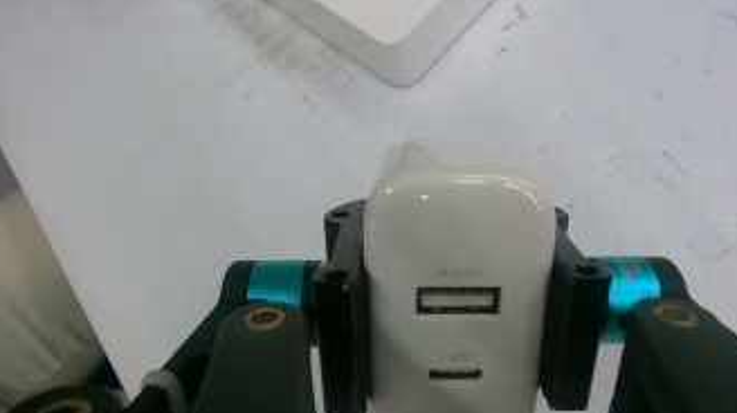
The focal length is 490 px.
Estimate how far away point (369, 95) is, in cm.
22.8
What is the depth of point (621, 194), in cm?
19.5
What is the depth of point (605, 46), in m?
0.214
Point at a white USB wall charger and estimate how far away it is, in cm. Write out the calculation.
Position in the image: (459, 225)
Opposite edges: (371, 296), (544, 296)
Span in pixels = 544 − 371 = 173 px
Real span ≈ 3.2 cm
Distance from the camera = focal length × real span ÷ span in pixels = 490 × 3.2 ÷ 173 = 9.1 cm
